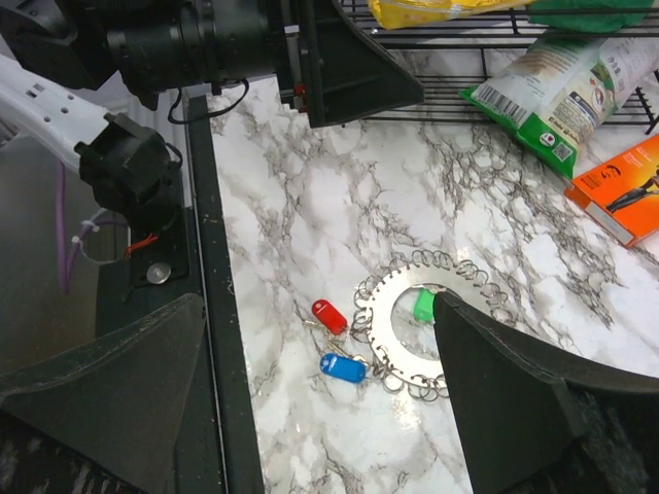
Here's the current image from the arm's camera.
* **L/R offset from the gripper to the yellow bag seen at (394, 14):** 7.7 centimetres right
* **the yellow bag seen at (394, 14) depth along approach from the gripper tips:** 39.1 centimetres
